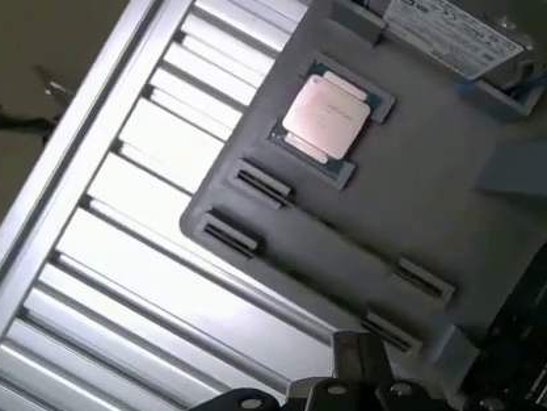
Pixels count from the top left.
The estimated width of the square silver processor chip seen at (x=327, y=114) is 4 centimetres.
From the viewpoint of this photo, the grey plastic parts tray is 31 centimetres away.
